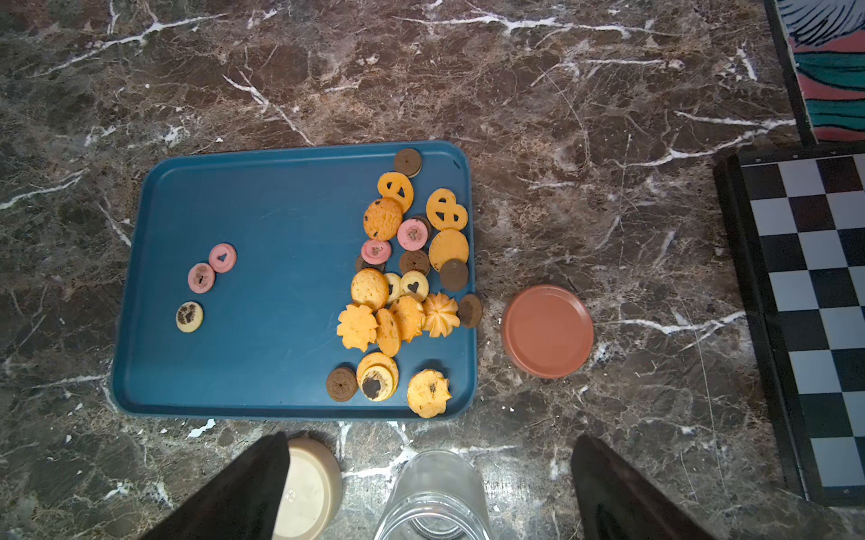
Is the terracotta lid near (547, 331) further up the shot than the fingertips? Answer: yes
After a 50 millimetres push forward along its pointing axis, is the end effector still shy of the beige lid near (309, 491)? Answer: yes
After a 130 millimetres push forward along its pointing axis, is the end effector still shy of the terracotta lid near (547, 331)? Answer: yes
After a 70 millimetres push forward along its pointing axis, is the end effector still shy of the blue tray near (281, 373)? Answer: yes
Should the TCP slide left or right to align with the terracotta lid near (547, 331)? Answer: right
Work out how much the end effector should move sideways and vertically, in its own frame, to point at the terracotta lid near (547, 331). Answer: right by 109 millimetres and down by 80 millimetres
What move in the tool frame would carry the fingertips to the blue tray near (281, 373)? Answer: left by 153 millimetres, down by 133 millimetres and forward by 173 millimetres
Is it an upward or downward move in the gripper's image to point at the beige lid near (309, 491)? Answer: down
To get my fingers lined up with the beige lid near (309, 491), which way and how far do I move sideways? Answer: left by 110 millimetres
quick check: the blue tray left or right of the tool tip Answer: left
